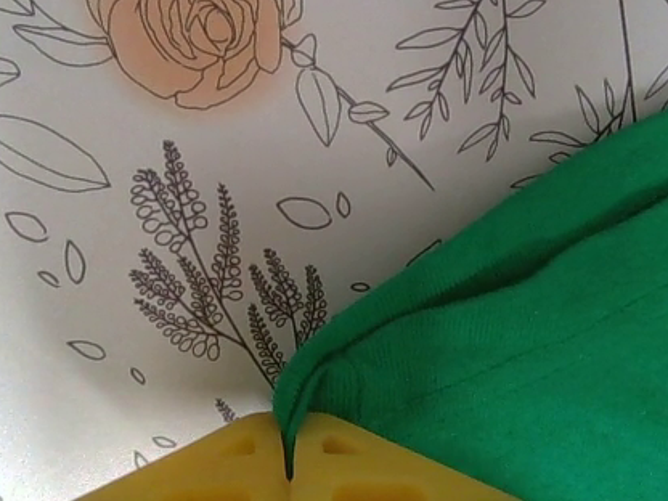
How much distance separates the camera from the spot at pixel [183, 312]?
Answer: around 10 centimeters
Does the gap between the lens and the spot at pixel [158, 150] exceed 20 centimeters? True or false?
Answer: false
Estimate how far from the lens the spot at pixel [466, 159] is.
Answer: around 10 centimeters
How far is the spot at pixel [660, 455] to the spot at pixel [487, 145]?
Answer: around 6 centimeters
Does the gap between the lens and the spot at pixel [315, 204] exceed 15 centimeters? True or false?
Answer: false
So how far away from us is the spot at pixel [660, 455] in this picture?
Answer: around 11 centimeters
